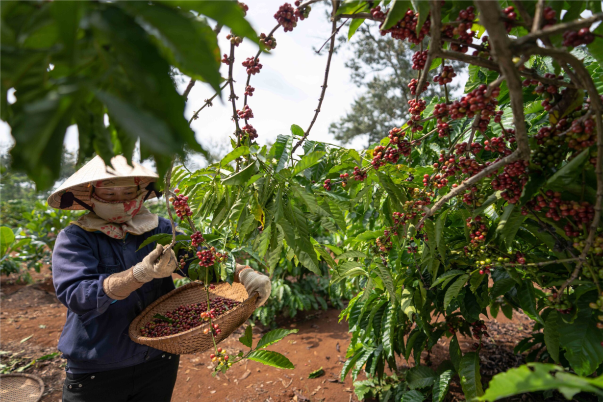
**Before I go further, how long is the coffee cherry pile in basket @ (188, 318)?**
My estimate is 1.3 ft.

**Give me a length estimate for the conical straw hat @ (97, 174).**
Roughly 1.4 ft at its longest.

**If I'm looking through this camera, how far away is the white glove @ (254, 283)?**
It's 5.1 ft away.

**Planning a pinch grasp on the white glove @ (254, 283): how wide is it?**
Around 0.3 ft, I'd say.

